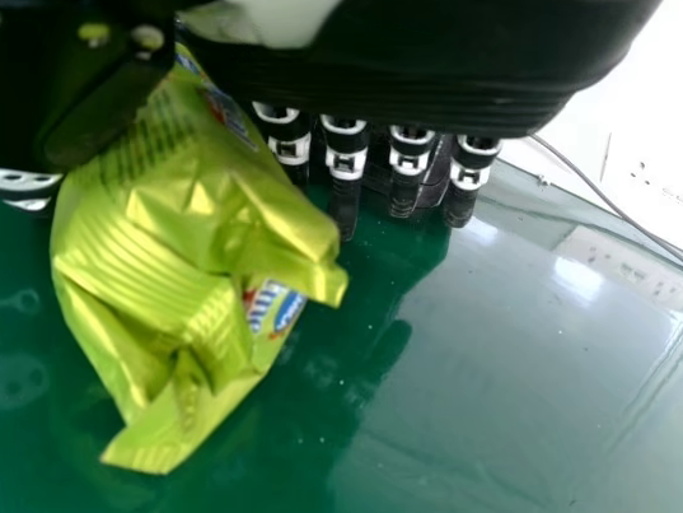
the spot at x=111, y=325 camera depth:
7.5 cm.
measured distance the spot at x=98, y=287 to the spot at x=111, y=325:
0.7 cm.
range to the spot at x=103, y=271:
7.5 cm.
est. distance the spot at x=195, y=303 to the spot at x=252, y=218:
2.0 cm.
estimated depth of the spot at x=196, y=287:
7.7 cm.
the spot at x=252, y=218 depth from viewpoint:
7.0 cm.
camera-to-spot at x=98, y=287 distance:
7.5 cm.
